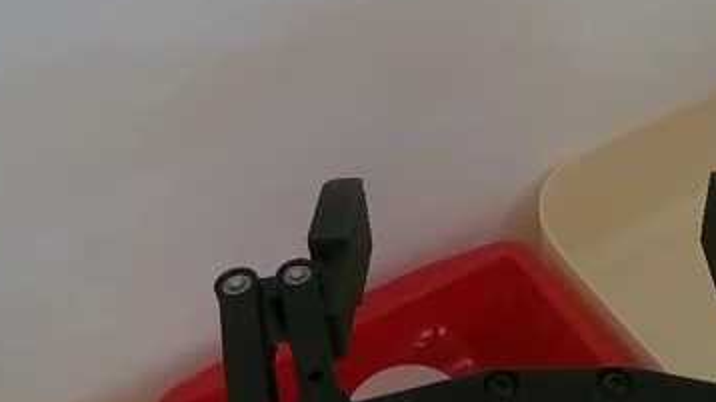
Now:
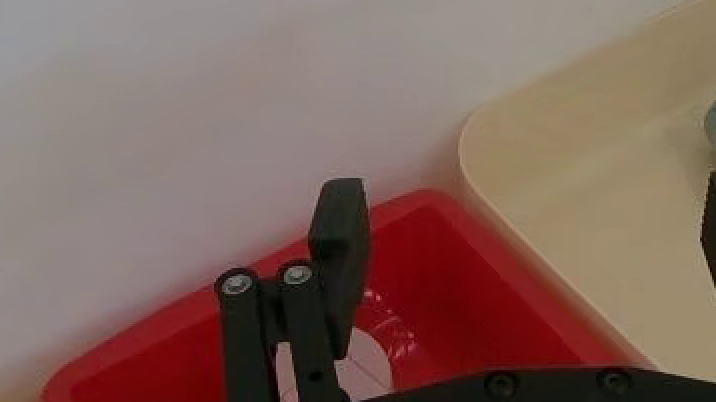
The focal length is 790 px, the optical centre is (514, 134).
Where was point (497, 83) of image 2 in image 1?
[576, 144]
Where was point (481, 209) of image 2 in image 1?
[556, 264]
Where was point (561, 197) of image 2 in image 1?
[630, 254]
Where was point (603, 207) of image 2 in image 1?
[670, 266]
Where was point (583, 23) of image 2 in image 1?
[661, 90]
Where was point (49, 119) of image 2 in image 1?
[186, 166]
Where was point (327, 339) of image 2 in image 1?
on the gripper
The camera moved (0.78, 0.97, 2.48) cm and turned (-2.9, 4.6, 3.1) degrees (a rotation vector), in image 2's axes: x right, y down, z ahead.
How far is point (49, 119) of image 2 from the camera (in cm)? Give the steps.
Same point in image 1: (186, 166)
Lens distortion: small
Corrected for the turn = (186, 166) rotated by (2.9, -4.6, -3.1) degrees = (111, 147)
Disparity in x = 111 - 49 = 62 px
Pixels from centre = 111 - 514 = -403 px
Depth = (focal length * move right - pixels from centre * move ahead) / disparity = (790 * 0.78 - (-403) * 2.48) / 62 = (616.2 - (-999.44)) / 62 = 1615.64 / 62 = 26.1 cm
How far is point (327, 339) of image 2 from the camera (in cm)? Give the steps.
Same point in image 1: it moves with the camera, so can't triangulate
Depth by eye ≈ 14.7 cm
